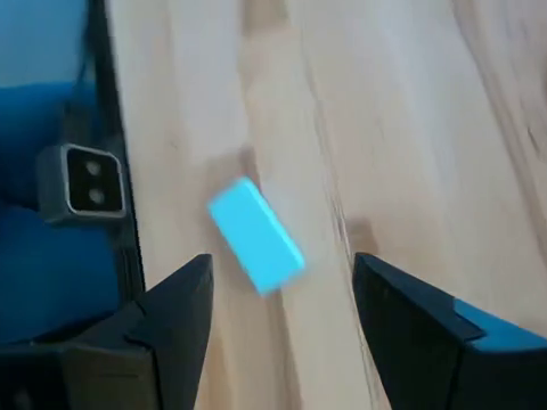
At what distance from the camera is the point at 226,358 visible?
0.218 m

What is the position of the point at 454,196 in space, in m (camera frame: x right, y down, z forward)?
(0.088, -0.004, 0.186)

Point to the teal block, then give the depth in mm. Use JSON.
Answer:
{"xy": [256, 235], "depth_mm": 203}

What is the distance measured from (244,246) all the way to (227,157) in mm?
59

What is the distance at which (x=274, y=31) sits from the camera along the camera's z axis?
0.227m

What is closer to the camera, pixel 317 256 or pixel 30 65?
pixel 317 256

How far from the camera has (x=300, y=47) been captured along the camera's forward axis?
221mm

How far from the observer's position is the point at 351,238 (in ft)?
0.658

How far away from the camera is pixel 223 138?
9.14 inches

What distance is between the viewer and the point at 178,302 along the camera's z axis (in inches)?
2.90

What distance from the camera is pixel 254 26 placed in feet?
0.761

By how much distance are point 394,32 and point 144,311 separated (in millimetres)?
197

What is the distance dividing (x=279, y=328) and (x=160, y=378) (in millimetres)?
152

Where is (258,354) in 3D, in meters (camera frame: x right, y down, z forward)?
(-0.009, 0.086, 0.212)

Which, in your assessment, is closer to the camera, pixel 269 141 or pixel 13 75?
pixel 269 141

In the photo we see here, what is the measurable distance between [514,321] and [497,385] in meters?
0.147

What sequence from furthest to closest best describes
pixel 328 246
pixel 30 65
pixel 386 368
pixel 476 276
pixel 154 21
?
1. pixel 30 65
2. pixel 154 21
3. pixel 328 246
4. pixel 476 276
5. pixel 386 368

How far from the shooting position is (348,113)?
0.680 ft
